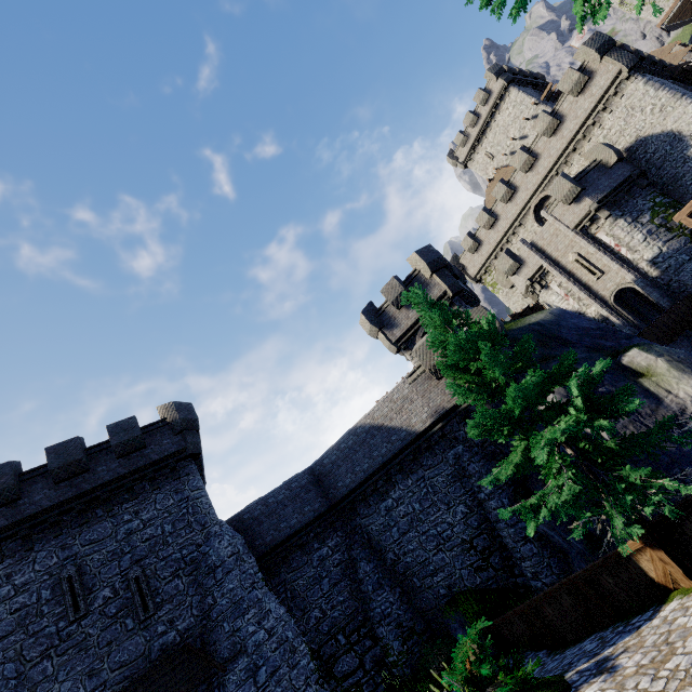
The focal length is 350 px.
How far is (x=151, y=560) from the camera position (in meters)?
15.7

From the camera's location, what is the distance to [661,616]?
6.89m

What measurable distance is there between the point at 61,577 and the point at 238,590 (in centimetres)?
729

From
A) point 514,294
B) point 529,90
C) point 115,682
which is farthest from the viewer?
point 529,90

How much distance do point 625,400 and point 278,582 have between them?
18.1 metres

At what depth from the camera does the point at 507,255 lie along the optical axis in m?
30.5

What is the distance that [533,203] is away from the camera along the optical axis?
32.0 meters

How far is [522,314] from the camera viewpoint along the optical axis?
2261 cm

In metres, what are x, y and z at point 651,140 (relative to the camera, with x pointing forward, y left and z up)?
(24.69, -21.79, 14.70)

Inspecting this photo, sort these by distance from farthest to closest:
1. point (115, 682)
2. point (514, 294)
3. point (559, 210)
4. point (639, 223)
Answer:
point (514, 294) → point (559, 210) → point (639, 223) → point (115, 682)

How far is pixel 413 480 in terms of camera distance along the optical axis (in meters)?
17.7

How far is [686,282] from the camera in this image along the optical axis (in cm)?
2255

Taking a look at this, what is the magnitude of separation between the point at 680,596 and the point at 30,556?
72.2ft

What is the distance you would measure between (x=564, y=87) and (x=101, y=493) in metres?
40.9

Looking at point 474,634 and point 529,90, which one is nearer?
point 474,634

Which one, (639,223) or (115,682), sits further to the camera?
(639,223)

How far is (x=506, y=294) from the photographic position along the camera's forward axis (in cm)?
3694

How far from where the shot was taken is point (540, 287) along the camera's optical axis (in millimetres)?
29594

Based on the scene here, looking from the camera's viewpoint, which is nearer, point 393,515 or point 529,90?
point 393,515

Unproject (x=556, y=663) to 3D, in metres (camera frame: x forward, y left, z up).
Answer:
(8.81, -5.36, -8.08)

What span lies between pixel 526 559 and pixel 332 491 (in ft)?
33.0

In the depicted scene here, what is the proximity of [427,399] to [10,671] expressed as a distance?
19187mm

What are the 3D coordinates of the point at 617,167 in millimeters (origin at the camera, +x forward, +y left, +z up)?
(24750, -19452, 12800)
